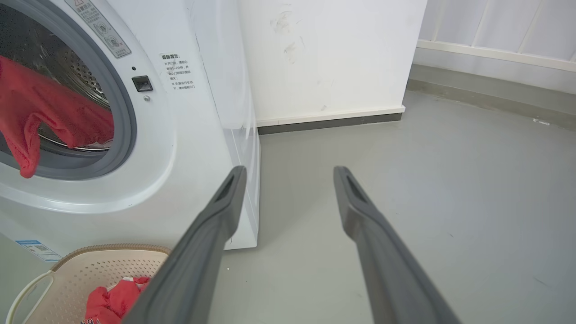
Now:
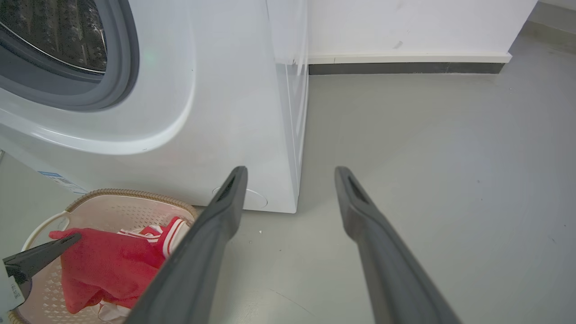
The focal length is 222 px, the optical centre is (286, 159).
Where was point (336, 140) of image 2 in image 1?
[287, 184]
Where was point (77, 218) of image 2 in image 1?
[59, 278]
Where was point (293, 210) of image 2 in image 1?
[254, 245]
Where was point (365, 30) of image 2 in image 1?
[297, 100]
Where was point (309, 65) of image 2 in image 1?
[258, 128]
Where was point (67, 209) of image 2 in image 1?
[52, 269]
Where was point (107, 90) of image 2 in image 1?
[107, 162]
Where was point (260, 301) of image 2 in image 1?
out of view
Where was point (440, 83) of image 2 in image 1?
[359, 131]
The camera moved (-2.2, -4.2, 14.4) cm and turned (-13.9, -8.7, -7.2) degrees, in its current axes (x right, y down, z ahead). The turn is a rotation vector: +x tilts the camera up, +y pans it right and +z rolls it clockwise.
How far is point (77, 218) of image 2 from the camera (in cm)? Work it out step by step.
Same point in image 1: (59, 278)
Lens distortion: too large to triangulate
Depth ≈ 42.0 cm
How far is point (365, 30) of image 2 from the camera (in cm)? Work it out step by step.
Same point in image 1: (297, 100)
Lens distortion: small
Without the rotation = (297, 100) rotated by (13.9, 8.7, 7.2) degrees = (346, 39)
Parallax in x = 346 - 365 = -19 px
Pixels from centre = 346 - 286 = 60 px
Depth = (focal length * move right - pixels from centre * move ahead) / parallax = (222 * (-2.2) - 60 * 14.4) / (-19) = (-488.4 - 864) / (-19) = -1352.4 / (-19) = 71.2 cm
